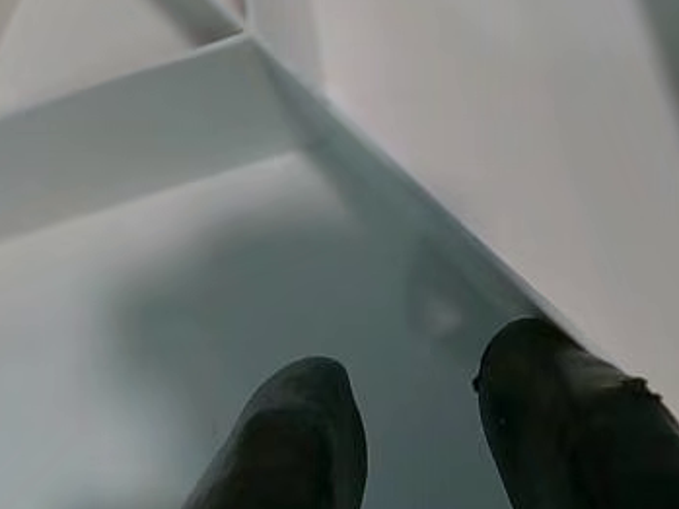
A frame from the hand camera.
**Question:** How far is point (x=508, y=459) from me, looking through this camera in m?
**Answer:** 0.086

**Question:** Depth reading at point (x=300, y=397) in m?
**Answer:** 0.084

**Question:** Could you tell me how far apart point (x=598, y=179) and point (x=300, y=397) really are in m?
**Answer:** 0.087

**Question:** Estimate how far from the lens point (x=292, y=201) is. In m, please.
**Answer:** 0.164

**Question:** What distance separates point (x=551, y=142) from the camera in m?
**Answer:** 0.151

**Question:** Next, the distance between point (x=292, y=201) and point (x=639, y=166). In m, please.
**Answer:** 0.068

